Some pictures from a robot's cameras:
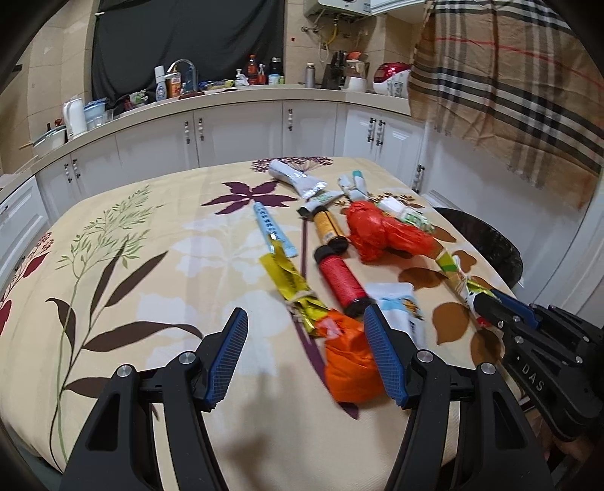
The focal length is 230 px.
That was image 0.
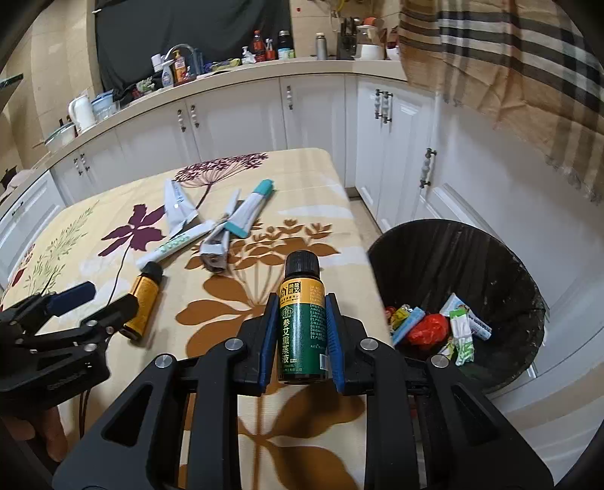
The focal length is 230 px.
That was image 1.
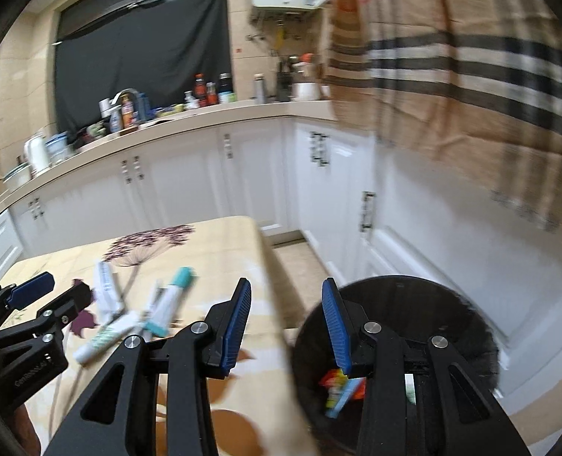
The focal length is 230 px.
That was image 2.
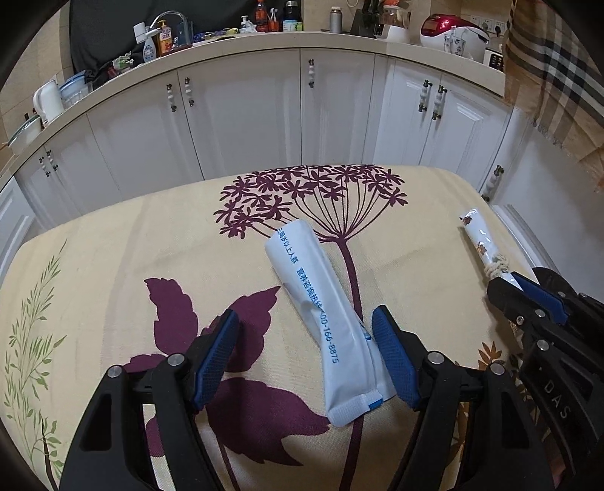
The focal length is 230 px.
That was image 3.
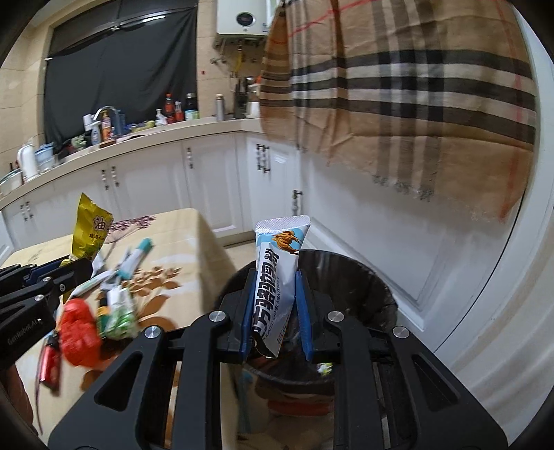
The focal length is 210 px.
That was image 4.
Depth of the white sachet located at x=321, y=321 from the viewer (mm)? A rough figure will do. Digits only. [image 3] 97
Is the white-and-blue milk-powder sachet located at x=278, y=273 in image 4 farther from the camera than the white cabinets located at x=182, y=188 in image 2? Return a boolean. false
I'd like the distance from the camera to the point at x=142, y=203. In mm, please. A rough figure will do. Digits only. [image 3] 192
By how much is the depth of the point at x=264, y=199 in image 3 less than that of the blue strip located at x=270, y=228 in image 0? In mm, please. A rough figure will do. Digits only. 58
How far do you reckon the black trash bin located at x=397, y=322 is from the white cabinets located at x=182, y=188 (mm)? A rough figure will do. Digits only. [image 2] 1020
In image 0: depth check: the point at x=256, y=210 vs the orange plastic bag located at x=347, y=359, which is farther point at x=256, y=210
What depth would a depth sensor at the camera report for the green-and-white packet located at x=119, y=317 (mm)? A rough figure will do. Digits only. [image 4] 154
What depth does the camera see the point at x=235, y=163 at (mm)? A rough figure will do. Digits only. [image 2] 1024
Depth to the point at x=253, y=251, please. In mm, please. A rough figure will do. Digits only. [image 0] 230
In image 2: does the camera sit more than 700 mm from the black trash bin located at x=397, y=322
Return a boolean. false
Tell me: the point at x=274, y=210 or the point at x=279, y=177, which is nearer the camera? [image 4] point at x=279, y=177
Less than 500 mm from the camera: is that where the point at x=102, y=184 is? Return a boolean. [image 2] false
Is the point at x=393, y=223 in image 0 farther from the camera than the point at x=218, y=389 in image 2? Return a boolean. true
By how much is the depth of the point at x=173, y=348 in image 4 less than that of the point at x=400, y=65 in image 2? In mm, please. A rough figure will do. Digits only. 202
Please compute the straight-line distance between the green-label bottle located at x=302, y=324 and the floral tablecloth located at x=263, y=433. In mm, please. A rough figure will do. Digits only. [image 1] 74
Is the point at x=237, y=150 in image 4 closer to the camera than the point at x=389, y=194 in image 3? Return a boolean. false
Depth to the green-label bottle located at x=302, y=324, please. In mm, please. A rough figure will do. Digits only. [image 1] 98
